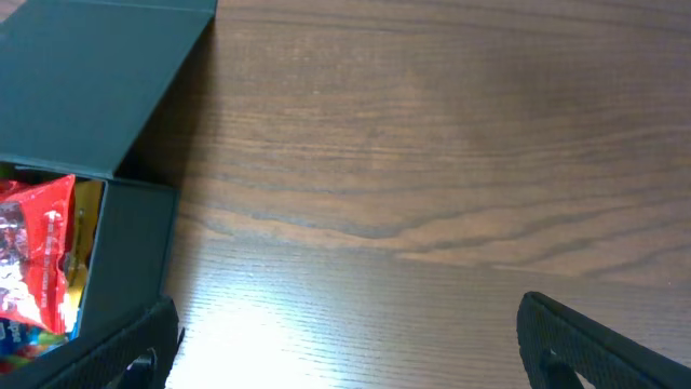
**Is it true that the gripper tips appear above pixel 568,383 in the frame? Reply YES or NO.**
YES

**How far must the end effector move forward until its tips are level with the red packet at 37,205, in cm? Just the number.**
14.3

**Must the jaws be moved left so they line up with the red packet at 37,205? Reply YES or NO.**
YES

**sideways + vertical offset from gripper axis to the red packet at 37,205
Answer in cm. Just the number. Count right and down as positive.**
[-21.4, 3.8]

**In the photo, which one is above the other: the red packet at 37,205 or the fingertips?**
the red packet at 37,205

